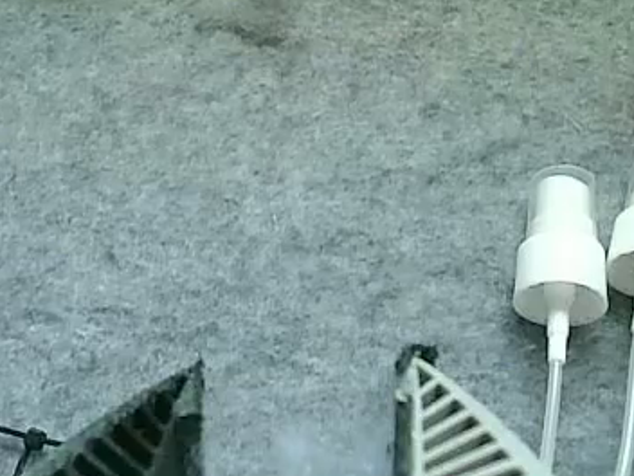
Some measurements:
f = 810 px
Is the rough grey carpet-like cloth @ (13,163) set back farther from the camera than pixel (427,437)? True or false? True.
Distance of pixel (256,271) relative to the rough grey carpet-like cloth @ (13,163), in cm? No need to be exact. 9
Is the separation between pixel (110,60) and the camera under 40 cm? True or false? True.
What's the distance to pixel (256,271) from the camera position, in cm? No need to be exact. 24
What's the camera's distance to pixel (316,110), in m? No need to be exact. 0.27
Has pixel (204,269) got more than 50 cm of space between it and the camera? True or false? False.
